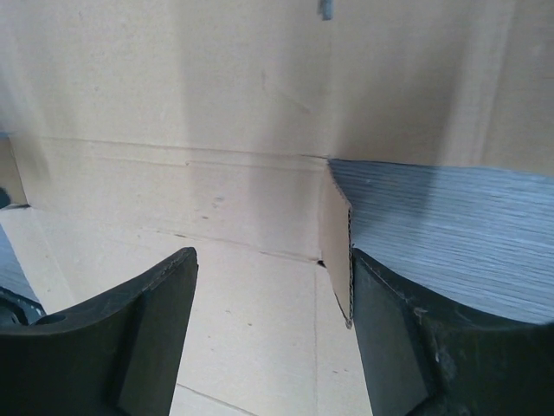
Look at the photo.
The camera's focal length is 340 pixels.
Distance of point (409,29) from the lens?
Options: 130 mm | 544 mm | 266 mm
130 mm
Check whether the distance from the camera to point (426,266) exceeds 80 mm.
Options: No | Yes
Yes
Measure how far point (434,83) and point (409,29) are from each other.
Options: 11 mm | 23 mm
23 mm
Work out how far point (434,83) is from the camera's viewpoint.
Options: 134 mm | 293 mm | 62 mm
134 mm
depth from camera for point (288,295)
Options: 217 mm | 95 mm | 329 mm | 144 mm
217 mm
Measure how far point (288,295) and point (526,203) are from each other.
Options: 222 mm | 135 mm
135 mm
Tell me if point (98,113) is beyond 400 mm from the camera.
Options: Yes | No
No
